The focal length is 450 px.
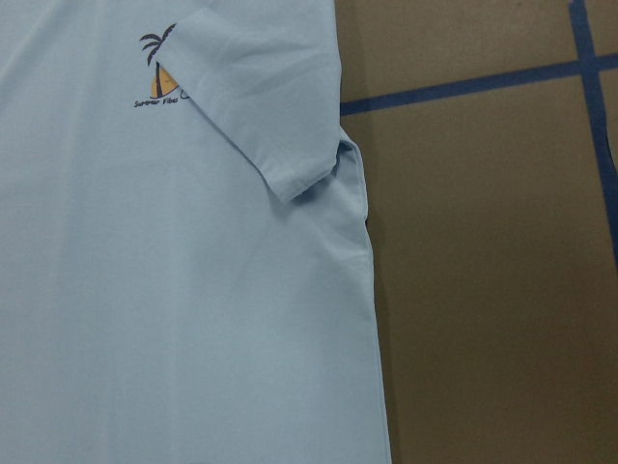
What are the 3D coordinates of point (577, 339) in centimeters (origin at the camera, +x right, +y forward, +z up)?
(15.7, 26.1, -6.4)

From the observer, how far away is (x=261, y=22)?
345 millimetres

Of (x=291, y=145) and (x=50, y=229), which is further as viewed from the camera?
(x=50, y=229)

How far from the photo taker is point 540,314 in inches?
10.54

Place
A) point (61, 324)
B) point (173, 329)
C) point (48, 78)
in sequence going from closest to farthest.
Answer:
point (173, 329) → point (61, 324) → point (48, 78)

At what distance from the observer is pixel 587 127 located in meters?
0.276

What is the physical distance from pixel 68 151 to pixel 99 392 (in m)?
0.196

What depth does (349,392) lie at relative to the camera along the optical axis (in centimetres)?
28.7

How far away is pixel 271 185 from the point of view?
12.61 inches

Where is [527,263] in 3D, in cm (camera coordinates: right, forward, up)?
(13.3, 27.4, -2.0)

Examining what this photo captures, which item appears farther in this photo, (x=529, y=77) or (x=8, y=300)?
(x=8, y=300)

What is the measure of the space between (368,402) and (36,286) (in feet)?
0.905

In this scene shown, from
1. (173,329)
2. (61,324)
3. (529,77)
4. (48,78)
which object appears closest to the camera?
(529,77)

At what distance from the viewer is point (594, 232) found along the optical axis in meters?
0.267

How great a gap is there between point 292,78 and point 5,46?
28.6cm

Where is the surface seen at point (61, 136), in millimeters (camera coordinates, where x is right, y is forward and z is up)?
(-210, 376, 79)

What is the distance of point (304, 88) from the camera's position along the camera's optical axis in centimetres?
32.3

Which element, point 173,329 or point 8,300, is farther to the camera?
point 8,300

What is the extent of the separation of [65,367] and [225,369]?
0.134 m

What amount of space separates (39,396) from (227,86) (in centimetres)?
28.0

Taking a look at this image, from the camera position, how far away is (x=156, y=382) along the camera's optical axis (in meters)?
0.320

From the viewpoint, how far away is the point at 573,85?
0.282 m

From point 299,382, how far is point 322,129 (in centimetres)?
17.3
